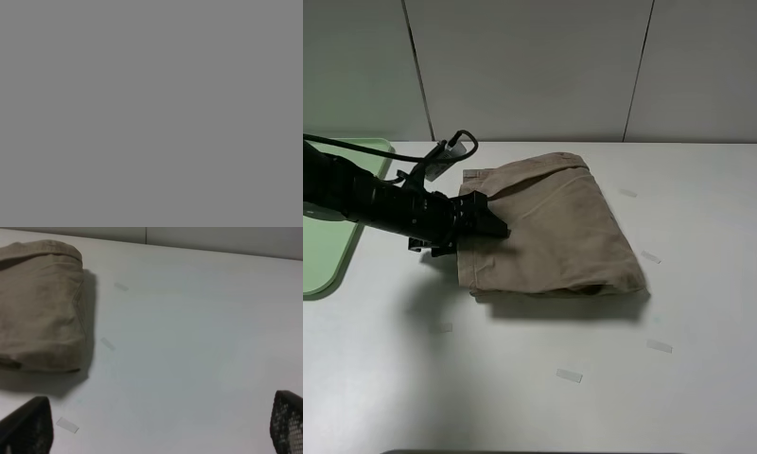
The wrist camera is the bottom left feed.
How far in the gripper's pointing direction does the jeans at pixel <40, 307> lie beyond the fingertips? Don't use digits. Twelve inches
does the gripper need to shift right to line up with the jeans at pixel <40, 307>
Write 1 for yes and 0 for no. 0
